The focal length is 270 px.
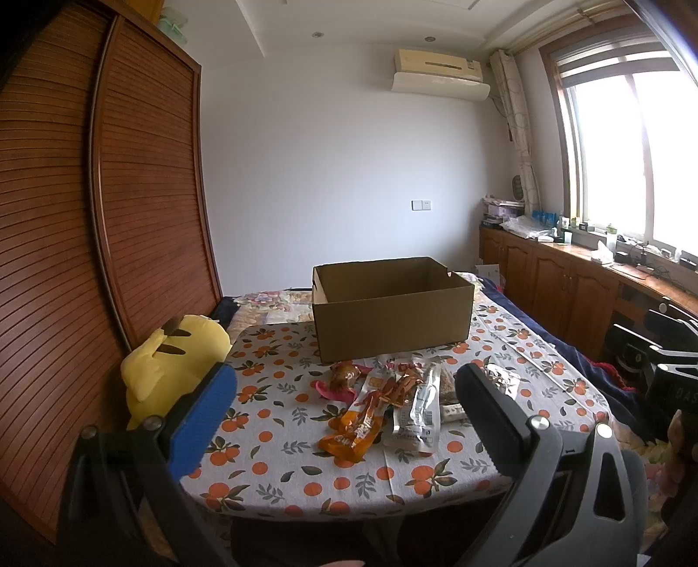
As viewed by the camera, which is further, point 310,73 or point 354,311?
point 310,73

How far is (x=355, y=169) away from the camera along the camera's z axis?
2.06 m

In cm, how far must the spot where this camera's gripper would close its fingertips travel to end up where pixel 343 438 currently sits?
23.4

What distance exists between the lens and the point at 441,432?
1.025 feet

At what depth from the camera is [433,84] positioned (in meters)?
1.65

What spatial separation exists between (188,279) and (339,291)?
741mm

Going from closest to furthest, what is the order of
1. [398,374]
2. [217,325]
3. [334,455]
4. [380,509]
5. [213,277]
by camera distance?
1. [380,509]
2. [334,455]
3. [398,374]
4. [217,325]
5. [213,277]

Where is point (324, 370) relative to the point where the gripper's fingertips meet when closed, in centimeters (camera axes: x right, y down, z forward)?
(-4.0, 11.2, 34.3)

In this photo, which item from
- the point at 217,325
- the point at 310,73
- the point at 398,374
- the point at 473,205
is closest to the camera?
the point at 398,374

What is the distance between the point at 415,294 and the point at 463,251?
2.16 m

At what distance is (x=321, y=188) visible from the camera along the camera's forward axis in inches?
82.80

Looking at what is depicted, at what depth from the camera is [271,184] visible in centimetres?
206.0

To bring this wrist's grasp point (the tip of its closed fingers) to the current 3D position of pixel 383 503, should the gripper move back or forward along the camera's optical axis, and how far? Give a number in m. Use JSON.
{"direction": "forward", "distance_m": 0.090}

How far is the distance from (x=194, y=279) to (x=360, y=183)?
5.093 feet

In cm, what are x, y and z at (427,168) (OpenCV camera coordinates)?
(69.8, -104.9, 208.0)

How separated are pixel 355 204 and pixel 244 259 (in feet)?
3.57

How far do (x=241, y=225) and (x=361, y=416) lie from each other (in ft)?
7.13

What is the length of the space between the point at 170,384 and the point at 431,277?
715mm

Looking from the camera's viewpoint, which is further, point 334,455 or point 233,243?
point 233,243

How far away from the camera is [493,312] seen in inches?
24.51

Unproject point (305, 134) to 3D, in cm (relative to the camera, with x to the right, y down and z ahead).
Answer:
(-33.9, -127.7, 193.2)

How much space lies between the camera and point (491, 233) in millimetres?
2073

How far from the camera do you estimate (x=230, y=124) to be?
72.26 inches

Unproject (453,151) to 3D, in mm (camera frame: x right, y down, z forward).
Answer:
(953, -1229, 2028)

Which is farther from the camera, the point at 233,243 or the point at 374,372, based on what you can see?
the point at 233,243

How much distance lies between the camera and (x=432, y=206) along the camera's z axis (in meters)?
2.20

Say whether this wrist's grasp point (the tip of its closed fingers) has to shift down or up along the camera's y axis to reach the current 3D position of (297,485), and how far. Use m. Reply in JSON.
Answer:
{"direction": "down", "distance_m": 0.194}
